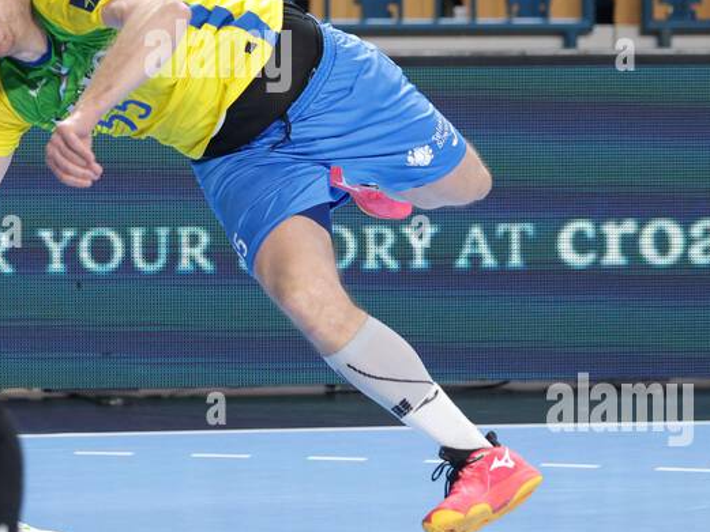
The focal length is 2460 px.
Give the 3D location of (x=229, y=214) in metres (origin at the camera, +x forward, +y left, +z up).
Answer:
(7.28, 0.37, 0.15)

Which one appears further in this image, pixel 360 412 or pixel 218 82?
pixel 360 412

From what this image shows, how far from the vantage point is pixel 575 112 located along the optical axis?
10886mm

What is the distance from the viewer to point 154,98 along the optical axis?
7.13m

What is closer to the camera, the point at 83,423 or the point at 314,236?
the point at 314,236

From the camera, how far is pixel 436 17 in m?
11.0

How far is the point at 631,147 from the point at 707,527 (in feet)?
10.3

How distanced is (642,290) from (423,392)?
429 cm

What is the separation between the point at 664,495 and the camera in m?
8.71

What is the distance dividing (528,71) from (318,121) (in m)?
3.73

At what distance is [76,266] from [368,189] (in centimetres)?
333

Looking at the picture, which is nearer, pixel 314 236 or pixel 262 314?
pixel 314 236

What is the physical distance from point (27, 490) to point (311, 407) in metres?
2.24

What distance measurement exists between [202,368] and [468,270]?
1246mm

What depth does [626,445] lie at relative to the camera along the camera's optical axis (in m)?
9.90

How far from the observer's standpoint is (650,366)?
1110 cm

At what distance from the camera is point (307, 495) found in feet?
28.7

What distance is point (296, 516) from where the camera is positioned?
8340mm

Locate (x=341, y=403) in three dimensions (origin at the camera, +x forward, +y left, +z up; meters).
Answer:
(10.95, 0.06, -0.61)

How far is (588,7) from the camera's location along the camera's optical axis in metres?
11.0

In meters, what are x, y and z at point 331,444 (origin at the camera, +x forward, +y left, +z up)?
(9.87, 0.09, -0.71)
